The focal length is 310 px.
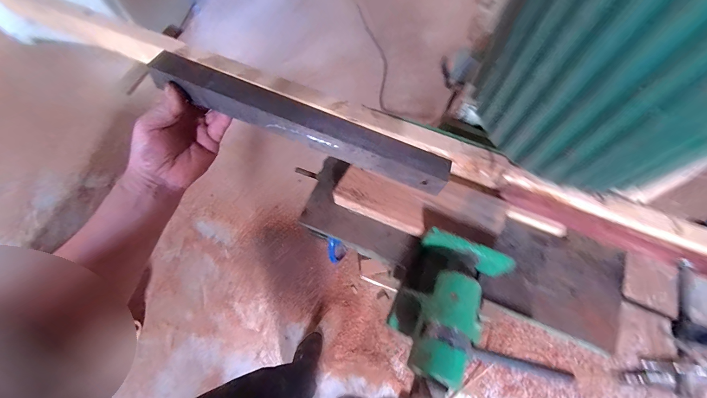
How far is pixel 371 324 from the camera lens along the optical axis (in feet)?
4.08

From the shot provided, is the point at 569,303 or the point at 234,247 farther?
the point at 234,247

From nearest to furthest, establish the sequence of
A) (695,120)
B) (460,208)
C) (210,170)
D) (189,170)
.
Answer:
(189,170) < (460,208) < (695,120) < (210,170)

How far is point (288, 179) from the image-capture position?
145.2cm

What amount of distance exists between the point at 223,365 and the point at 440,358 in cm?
112.4

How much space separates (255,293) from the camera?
4.308 ft

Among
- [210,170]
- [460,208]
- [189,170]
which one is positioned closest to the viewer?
[189,170]

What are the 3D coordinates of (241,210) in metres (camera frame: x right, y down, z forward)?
(-0.522, 0.055, 1.440)

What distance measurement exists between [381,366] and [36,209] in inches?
66.61

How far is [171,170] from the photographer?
352 millimetres

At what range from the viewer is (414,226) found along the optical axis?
0.48 meters

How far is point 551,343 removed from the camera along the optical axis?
1214mm

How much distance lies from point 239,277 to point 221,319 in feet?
0.58

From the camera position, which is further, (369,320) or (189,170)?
(369,320)

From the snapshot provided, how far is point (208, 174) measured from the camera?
1.45m

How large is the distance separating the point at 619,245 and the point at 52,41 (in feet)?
8.10

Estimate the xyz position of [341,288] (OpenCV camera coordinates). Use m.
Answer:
(-0.051, 0.383, 1.322)

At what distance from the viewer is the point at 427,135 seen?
1.646 feet

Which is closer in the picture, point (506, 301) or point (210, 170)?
point (506, 301)

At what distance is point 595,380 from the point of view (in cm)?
115.2

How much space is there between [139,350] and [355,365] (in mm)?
838

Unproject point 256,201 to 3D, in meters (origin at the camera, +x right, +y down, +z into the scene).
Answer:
(-0.457, 0.010, 1.449)

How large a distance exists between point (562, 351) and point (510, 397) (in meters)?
0.28
